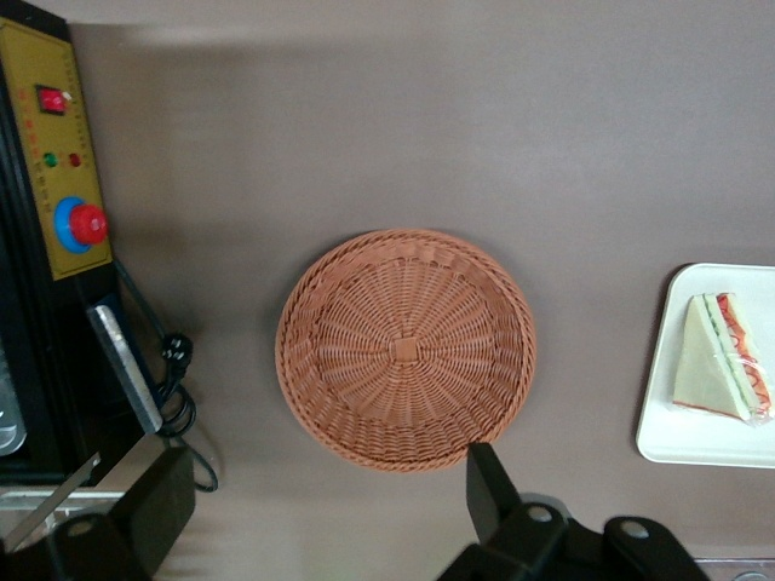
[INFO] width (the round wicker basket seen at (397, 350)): 29 centimeters
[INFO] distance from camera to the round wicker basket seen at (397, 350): 58 centimeters
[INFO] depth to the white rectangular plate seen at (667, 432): 61 centimeters
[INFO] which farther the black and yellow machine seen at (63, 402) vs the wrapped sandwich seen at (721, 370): the wrapped sandwich
